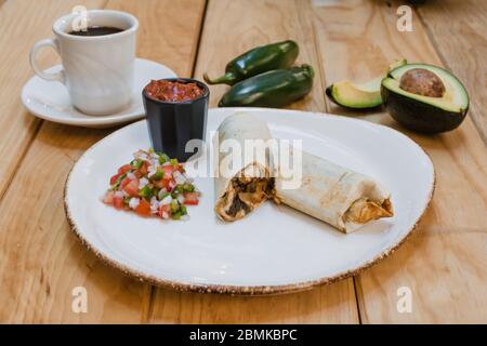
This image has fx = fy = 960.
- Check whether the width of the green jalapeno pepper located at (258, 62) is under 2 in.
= yep
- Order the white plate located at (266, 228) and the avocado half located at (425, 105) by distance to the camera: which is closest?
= white plate
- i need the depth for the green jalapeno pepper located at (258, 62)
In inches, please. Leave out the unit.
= 40
